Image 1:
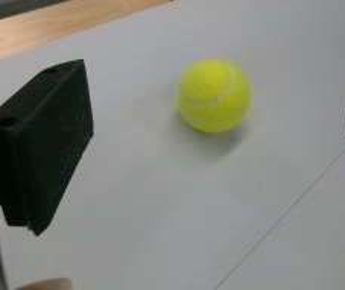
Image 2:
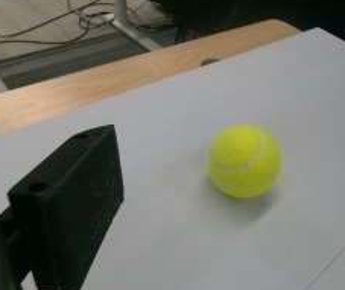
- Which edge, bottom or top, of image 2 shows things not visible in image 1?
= top
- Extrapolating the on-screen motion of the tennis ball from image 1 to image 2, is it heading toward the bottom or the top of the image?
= the bottom
